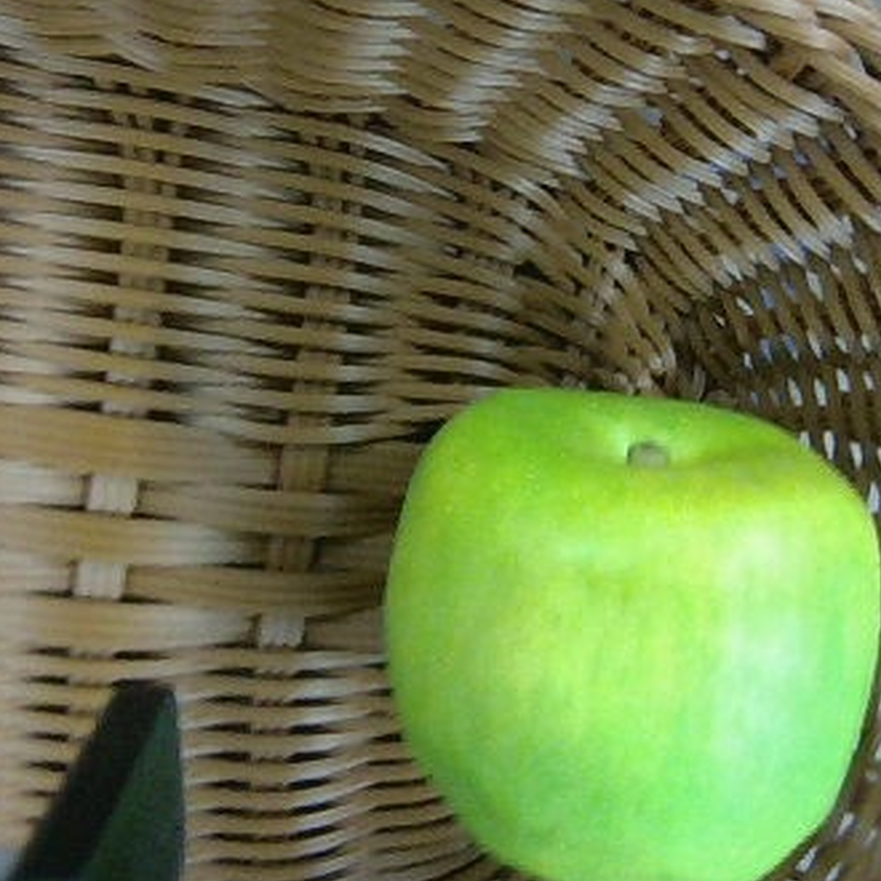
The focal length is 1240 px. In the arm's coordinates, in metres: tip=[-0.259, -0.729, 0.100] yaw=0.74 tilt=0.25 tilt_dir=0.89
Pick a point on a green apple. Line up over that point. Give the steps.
Green apple: at (634, 596)
Where the gripper would land: (490, 630)
Gap right in the image ~ 0.020 m
Gap up in the image ~ 0.006 m
Image right, in the arm's axes = (cos(yaw), sin(yaw)) = (cos(0.74), sin(0.74)) = (0.738, 0.674)
Image up, in the arm's axes = (-sin(yaw), cos(yaw)) = (-0.674, 0.738)
Move = gap right * image right + gap up * image up = 0.020 * (0.738, 0.674) + 0.006 * (-0.674, 0.738) = (0.011, 0.018) m
New position = tip + move = (-0.259, -0.729) + (0.011, 0.018) = (-0.248, -0.711) m
Length of the move = sqrt(0.011**2 + 0.018**2) = 0.021 m
Already lined up (within 0.02 m)? 0.021 >= 0.02, so no
